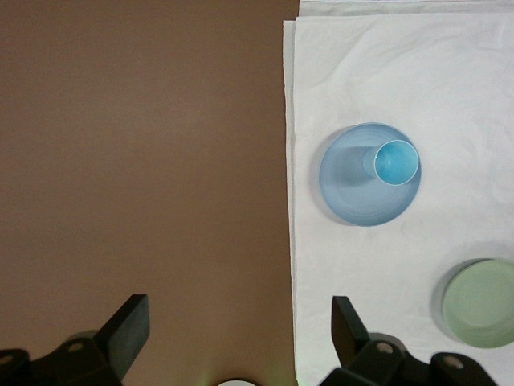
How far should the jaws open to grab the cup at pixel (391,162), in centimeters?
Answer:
9.2 cm.
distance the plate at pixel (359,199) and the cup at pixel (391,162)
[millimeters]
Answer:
91 mm.
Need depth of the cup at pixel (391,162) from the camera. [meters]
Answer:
0.579 m.
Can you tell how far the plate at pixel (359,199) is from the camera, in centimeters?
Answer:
61.4 cm.
